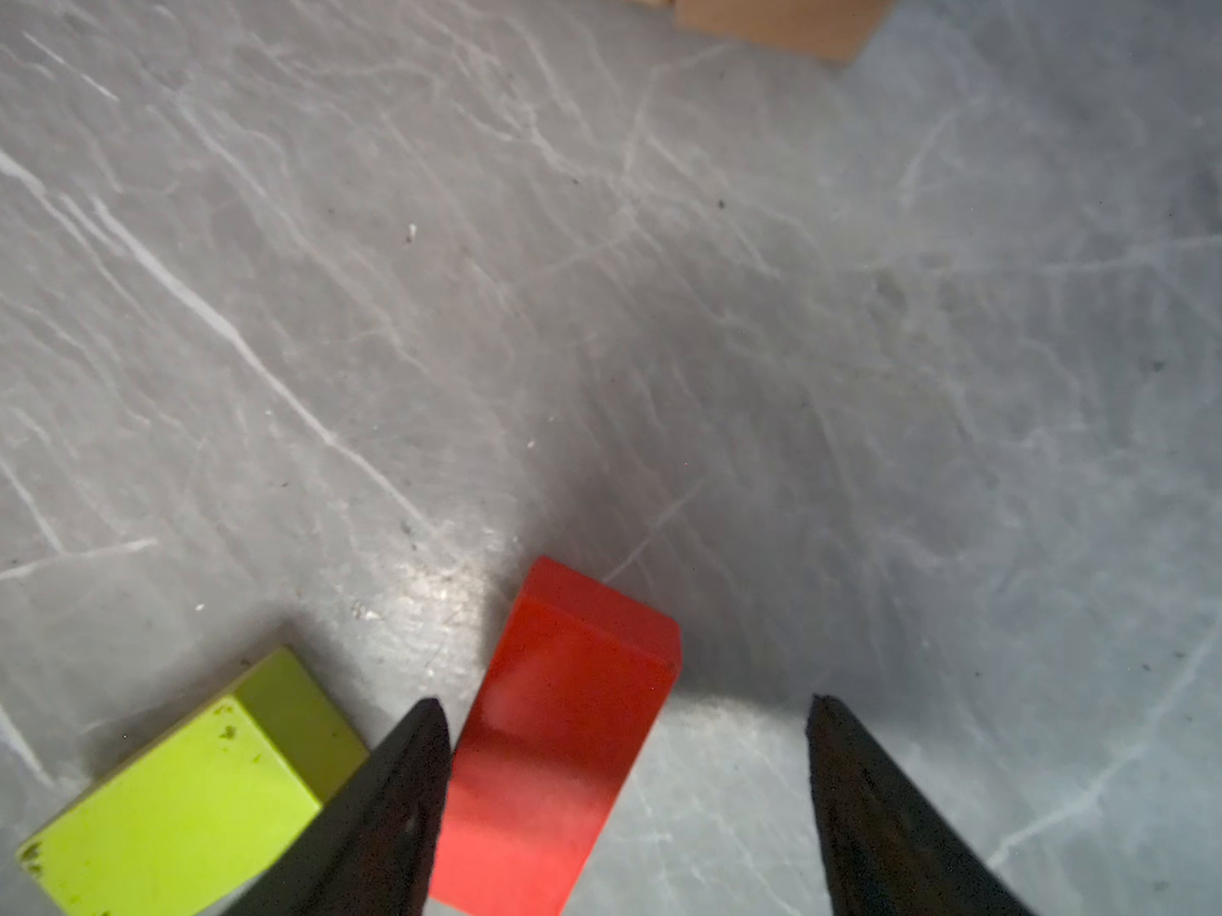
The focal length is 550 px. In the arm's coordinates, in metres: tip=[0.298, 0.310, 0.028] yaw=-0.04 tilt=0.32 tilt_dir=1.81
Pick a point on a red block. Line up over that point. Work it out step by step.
Red block: at (583, 671)
Going straight down, the gripper lands at: (621, 727)
Gap right in the picture ~ -0.006 m
Gap up in the picture ~ 0.011 m
Picture right, in the arm's axes = (cos(yaw), sin(yaw)) = (cos(-0.04), sin(-0.04)) = (0.999, -0.040)
Picture up, in the arm's axes = (-sin(yaw), cos(yaw)) = (0.040, 0.999)
Move = gap right * picture right + gap up * picture up = -0.006 * (0.999, -0.040) + 0.011 * (0.040, 0.999) = (-0.006, 0.011) m
Goal = tip + move = (0.298, 0.310) + (-0.006, 0.011) = (0.292, 0.321) m
Distance to move = sqrt((-0.006)**2 + 0.011**2) = 0.013 m
Lined up to begin with (within 0.02 m)? 0.013 < 0.02, so yes
